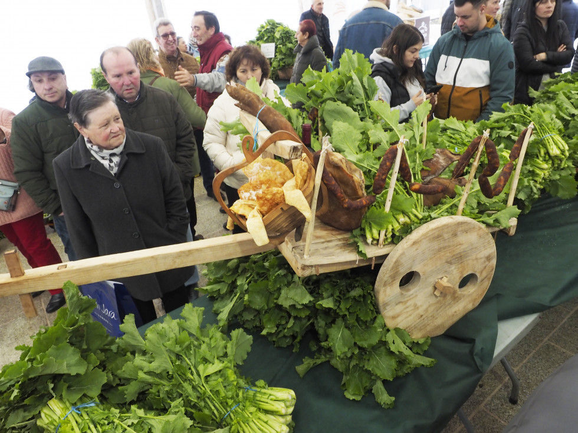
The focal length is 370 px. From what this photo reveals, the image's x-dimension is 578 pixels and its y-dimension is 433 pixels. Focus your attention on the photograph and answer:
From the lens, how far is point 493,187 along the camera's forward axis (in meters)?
1.70

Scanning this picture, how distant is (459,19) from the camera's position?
3.23 m

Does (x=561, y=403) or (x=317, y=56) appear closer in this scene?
(x=561, y=403)

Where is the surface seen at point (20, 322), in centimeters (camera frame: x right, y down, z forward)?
(-264, 104, 367)

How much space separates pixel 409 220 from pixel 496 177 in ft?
2.40

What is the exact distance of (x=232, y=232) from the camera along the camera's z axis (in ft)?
13.5

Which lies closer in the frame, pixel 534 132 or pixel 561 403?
pixel 561 403

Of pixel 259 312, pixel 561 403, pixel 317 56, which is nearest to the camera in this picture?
pixel 561 403

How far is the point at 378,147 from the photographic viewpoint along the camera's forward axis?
1681 millimetres

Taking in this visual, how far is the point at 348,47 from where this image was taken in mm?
3881

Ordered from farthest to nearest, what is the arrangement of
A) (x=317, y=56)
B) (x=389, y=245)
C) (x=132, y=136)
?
(x=317, y=56) → (x=132, y=136) → (x=389, y=245)

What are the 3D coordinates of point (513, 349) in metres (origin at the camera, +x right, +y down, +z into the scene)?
(1.76, 1.05, 2.93)

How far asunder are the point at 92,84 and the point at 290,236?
18.1ft

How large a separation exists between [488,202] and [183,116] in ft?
7.98

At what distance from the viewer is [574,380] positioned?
112 centimetres

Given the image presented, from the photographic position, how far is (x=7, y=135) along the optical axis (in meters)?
3.04

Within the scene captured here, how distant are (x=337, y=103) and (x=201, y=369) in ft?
4.27

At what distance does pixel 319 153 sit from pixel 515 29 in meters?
4.84

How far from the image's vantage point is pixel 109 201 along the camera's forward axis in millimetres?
2256

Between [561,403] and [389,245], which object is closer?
[561,403]

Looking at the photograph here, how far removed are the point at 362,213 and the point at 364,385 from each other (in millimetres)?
719

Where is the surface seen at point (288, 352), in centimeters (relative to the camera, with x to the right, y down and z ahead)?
(0, 66, 180)

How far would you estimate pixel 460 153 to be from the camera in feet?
7.15
